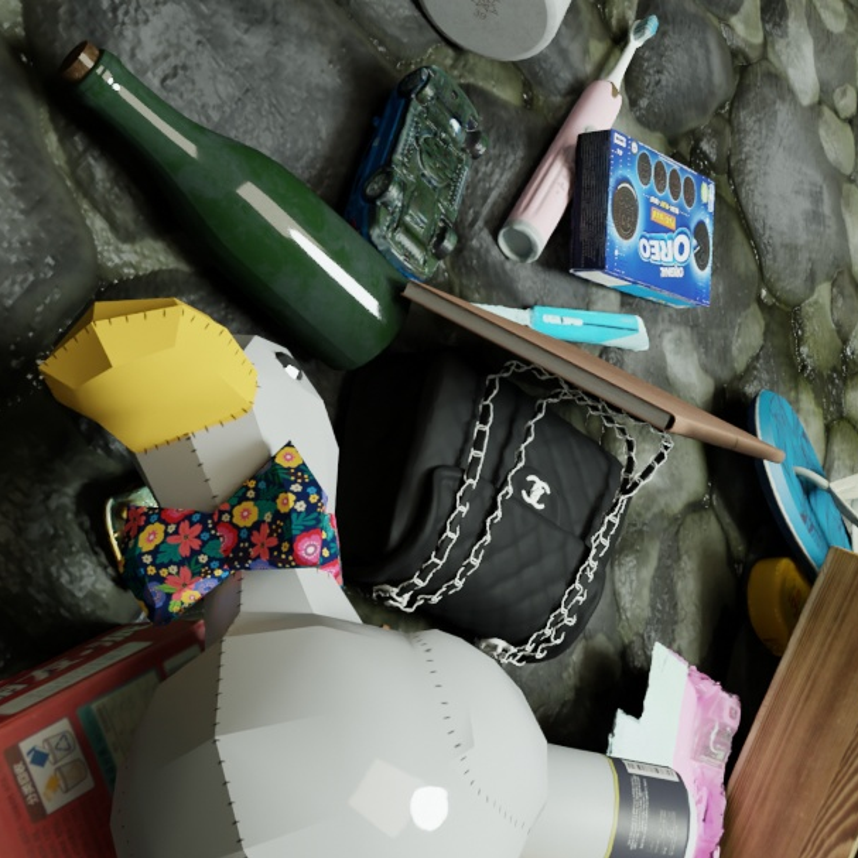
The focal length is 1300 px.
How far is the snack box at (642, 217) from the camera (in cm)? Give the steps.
Edges: (638, 140), (638, 297)
Physical size ≈ 9.6 cm
Size in the image = 297 − 140 = 157 px
Depth = focal length × physical size / size in the image = 1300 × 9.6 / 157 = 79.5 cm
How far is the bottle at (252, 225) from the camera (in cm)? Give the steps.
Edges: (71, 49), (388, 345)
Physical size ≈ 18.5 cm
Size in the image = √((388 − 71)² + (345 − 49)²) = 434 px
Depth = focal length × physical size / size in the image = 1300 × 18.5 / 434 = 55.4 cm
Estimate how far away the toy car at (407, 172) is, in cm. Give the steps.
Edges: (448, 75), (389, 262)
Physical size ≈ 9.7 cm
Size in the image = √((448 − 389)² + (262 − 75)²) = 196 px
Depth = focal length × physical size / size in the image = 1300 × 9.7 / 196 = 64.3 cm
